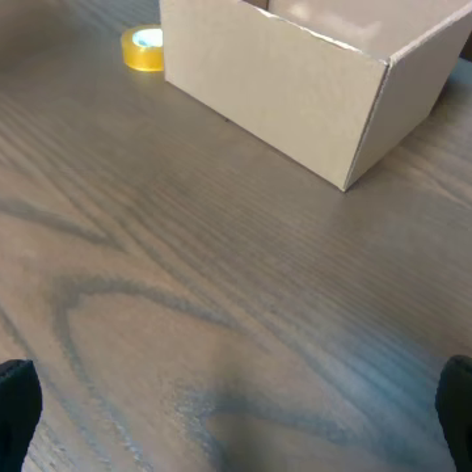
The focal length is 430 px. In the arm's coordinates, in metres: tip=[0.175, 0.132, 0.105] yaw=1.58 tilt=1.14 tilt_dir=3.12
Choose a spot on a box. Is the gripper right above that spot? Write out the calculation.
Box: pixel (320, 71)
Going straight down, the gripper lands: below the picture
Offset right in the picture ≈ 0.055 m
Offset up in the picture ≈ 0.210 m
Picture right, in the arm's axes = (cos(yaw), sin(yaw)) = (cos(1.58), sin(1.58)) = (-0.009, 1.000)
Picture up, in the arm's axes = (-sin(yaw), cos(yaw)) = (-1.000, -0.009)
Move = offset right × picture right + offset up × picture up = 0.055 × (-0.009, 1.000) + 0.210 × (-1.000, -0.009) = (-0.210, 0.053) m
Target = tip + move = (0.175, 0.132) + (-0.210, 0.053) = (-0.035, 0.185) m
Length of the move = √((-0.210)² + 0.053²) = 0.217 m
Lined up (within 0.02 m)? 0.217 ≥ 0.02, so no
